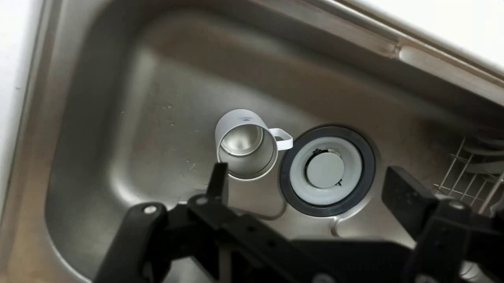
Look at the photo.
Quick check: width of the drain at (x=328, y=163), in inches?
7.3 inches

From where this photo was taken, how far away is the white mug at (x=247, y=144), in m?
0.491 meters

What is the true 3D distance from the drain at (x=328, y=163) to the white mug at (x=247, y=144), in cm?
17.1 centimeters

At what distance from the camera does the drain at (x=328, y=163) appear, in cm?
55.6 centimeters

